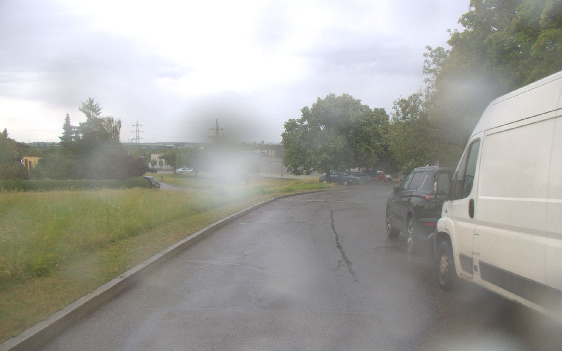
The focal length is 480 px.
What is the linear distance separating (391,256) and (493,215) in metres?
4.42

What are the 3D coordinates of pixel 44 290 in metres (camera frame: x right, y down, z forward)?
(-2.88, 1.33, 5.90)

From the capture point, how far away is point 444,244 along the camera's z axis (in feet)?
22.9

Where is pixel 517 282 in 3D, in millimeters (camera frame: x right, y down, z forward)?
(2299, 993, 4674)

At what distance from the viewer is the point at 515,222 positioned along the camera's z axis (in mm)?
4730

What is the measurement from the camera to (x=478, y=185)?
5695 mm

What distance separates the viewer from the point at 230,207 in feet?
62.4

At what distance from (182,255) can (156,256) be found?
3.01 feet

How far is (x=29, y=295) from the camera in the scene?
567 centimetres

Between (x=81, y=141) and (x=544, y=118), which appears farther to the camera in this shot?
(x=81, y=141)

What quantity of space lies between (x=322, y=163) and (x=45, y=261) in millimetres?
39947

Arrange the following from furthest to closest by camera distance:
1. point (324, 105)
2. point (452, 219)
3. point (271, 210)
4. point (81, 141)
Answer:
point (81, 141) → point (324, 105) → point (271, 210) → point (452, 219)

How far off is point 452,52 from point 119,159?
75.4 metres

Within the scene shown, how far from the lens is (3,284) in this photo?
5.75 meters

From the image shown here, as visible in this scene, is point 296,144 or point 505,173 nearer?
point 505,173

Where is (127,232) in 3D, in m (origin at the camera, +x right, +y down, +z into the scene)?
(-3.23, 1.14, 10.14)

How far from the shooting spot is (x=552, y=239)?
412 cm

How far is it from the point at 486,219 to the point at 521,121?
3.85 ft

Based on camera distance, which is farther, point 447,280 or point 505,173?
point 447,280

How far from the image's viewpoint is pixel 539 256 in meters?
4.26

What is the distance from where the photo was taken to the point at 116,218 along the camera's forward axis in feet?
36.0

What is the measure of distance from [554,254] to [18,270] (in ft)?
19.9

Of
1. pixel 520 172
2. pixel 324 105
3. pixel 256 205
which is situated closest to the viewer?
pixel 520 172
